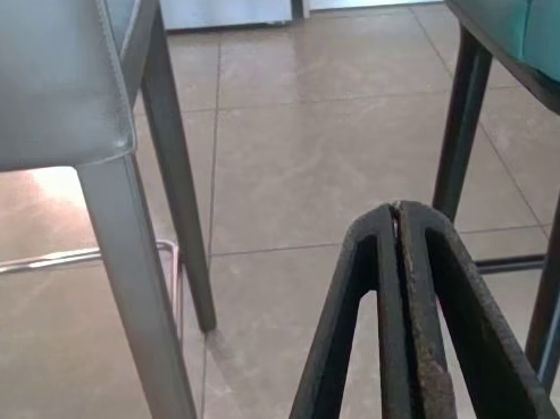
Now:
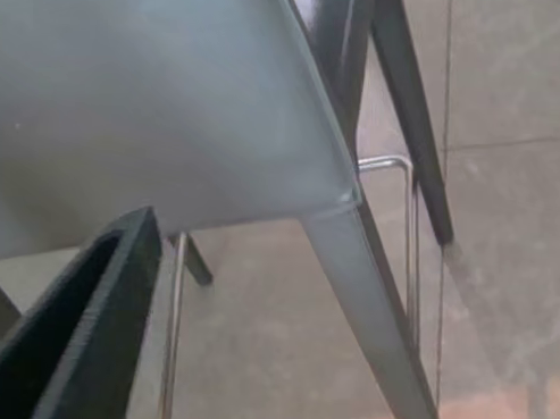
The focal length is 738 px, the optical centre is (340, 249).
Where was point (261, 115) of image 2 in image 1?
[50, 43]
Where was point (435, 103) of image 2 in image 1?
[201, 218]
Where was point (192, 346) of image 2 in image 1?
out of view
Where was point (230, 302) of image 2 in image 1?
out of view
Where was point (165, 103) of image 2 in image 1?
out of view
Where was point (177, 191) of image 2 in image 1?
out of view
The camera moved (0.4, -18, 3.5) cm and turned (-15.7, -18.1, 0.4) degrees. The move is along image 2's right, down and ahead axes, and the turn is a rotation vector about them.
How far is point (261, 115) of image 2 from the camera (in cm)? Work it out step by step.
Match in image 1: (50, 43)
Lens distortion: small
Corrected for the turn = (50, 43) rotated by (15.7, 18.1, -0.4) degrees = (277, -174)
Shift in y = -174 − 115 = -289 px
Pixels from centre = -174 − 249 = -423 px
Depth = (focal length × move down − pixels from centre × move ahead) ÷ shift = (738 × (-18) − (-423) × 3.5) ÷ (-289) = (-13284 − (-1480.5)) ÷ (-289) = -11803.5 ÷ (-289) = 40.8 cm
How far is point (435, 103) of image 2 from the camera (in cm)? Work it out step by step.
Match in image 1: (201, 218)
Lens distortion: small
Corrected for the turn = (201, 218) rotated by (15.7, 18.1, -0.4) degrees = (436, 7)
Shift in y = 7 − 103 = -96 px
Pixels from centre = 7 − 249 = -242 px
Depth = (focal length × move down − pixels from centre × move ahead) ÷ shift = (738 × (-18) − (-242) × 3.5) ÷ (-96) = (-13284 − (-847)) ÷ (-96) = -12437 ÷ (-96) = 129.6 cm
